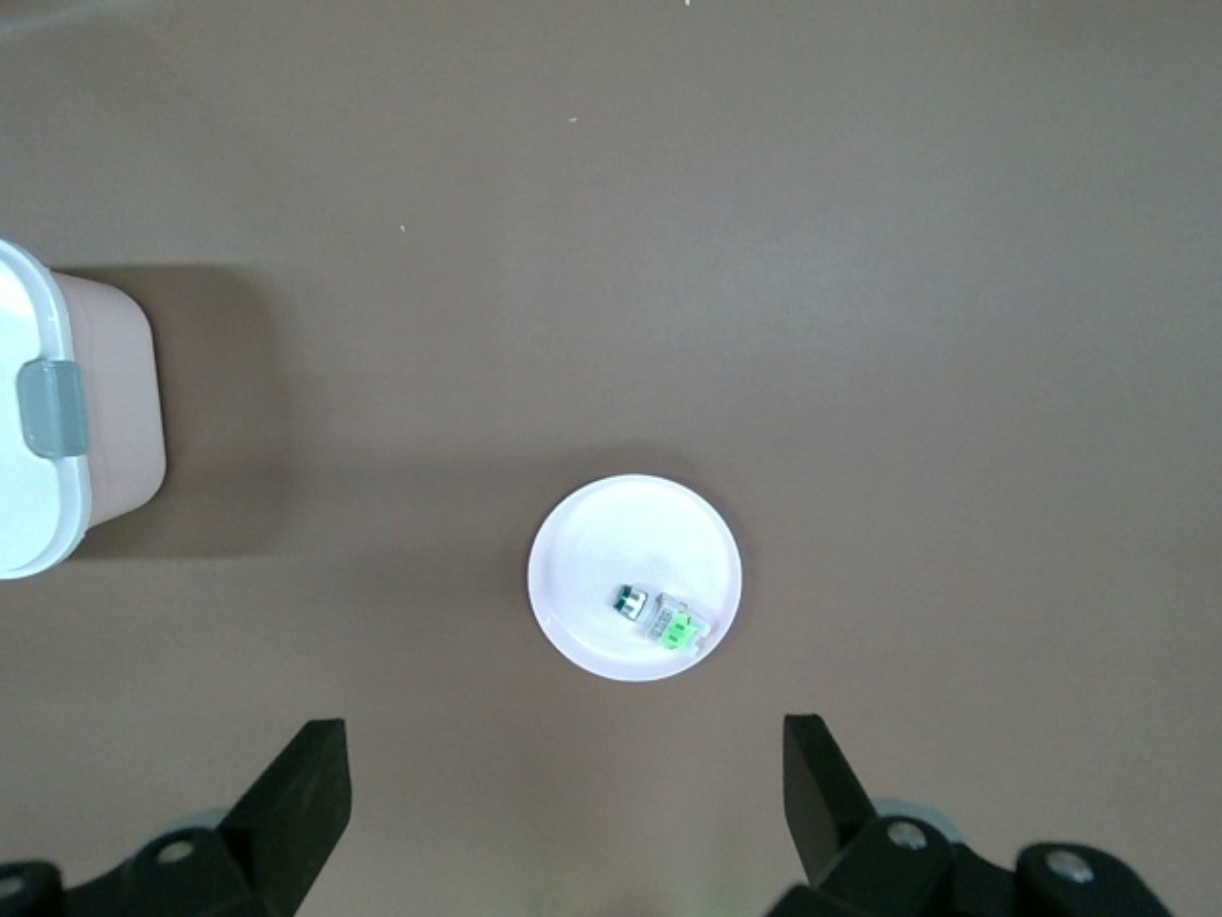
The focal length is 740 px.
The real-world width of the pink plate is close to 19 cm.
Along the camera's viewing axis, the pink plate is 65 cm out.
